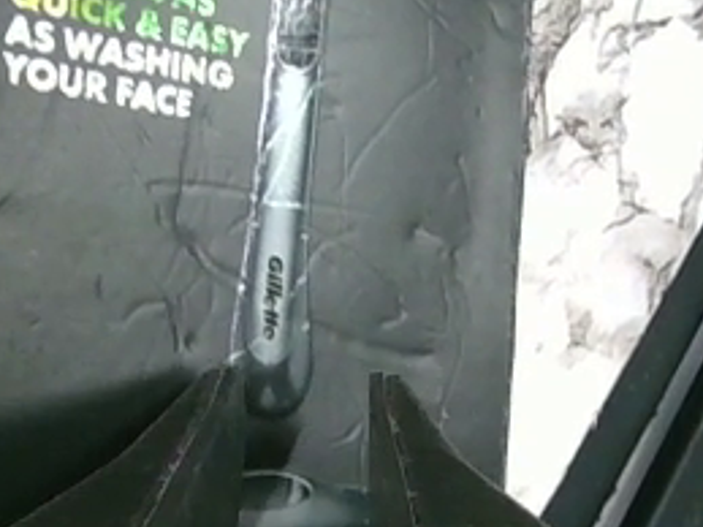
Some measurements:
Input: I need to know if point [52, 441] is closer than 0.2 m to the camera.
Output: Yep.
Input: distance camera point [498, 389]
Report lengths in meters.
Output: 0.183
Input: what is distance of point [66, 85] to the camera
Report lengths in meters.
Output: 0.141
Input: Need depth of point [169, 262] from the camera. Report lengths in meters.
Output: 0.149
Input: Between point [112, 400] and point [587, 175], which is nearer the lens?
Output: point [112, 400]
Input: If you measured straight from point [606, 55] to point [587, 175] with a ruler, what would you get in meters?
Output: 0.033
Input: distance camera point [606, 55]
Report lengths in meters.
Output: 0.279
